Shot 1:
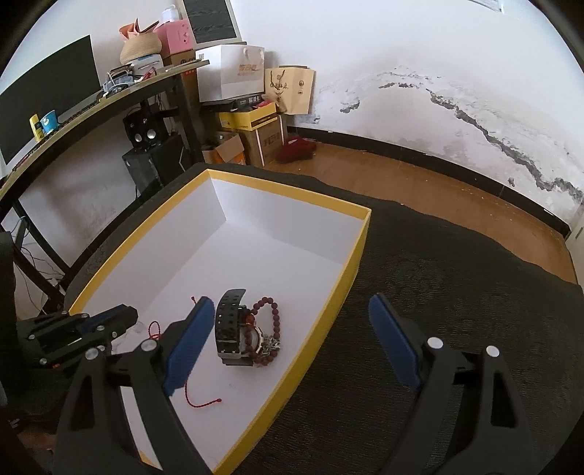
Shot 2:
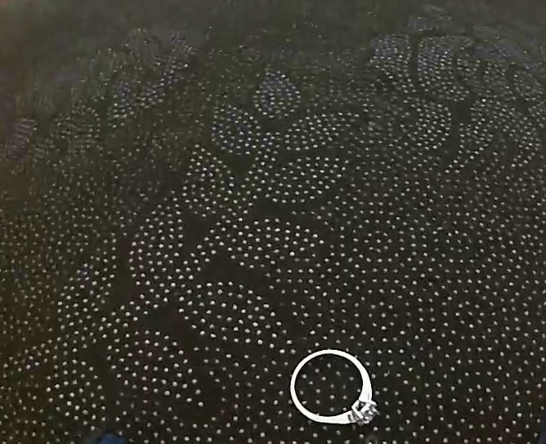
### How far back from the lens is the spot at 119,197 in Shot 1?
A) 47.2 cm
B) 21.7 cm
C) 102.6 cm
C) 102.6 cm

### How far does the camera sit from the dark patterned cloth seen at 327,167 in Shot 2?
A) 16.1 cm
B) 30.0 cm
A) 16.1 cm

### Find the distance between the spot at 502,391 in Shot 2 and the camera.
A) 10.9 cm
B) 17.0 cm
A) 10.9 cm

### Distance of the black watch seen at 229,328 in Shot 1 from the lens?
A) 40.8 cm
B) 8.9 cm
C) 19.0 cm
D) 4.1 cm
C) 19.0 cm

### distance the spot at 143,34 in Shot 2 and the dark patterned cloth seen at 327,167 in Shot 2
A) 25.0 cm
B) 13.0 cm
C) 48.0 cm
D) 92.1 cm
B) 13.0 cm

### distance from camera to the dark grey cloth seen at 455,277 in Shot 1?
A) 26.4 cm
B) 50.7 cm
A) 26.4 cm

